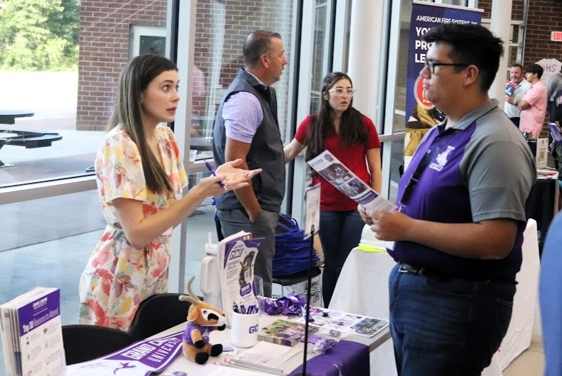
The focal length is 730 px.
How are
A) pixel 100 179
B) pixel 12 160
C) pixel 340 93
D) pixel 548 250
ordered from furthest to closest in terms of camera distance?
pixel 340 93
pixel 12 160
pixel 100 179
pixel 548 250

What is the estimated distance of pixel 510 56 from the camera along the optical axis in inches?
521

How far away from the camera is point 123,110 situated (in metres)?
2.40

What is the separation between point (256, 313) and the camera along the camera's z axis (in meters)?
2.16

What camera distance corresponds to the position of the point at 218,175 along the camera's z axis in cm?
238

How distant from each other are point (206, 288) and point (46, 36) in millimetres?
1618

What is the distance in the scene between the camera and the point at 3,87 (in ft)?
10.1

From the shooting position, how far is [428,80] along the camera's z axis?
87.4 inches

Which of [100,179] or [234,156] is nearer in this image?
[100,179]

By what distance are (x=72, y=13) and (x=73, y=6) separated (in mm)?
33

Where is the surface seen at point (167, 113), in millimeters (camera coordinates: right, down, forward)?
(-384, -253, 2463)

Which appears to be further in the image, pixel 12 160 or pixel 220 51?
pixel 220 51

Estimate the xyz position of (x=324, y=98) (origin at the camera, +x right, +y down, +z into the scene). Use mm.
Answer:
(257, -523, 4273)

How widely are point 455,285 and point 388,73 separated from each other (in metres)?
5.89

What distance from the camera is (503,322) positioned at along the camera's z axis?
6.98ft

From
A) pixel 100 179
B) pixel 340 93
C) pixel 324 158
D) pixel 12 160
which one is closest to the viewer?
pixel 324 158

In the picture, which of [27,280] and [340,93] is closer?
[27,280]

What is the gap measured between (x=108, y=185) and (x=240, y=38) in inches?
110

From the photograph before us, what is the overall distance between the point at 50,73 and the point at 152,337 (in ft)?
5.28

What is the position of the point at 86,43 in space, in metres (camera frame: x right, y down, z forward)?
(-0.94, -0.69, 3.51)

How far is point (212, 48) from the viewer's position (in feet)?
15.0

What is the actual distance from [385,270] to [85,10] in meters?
1.91

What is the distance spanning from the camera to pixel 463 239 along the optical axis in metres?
2.01
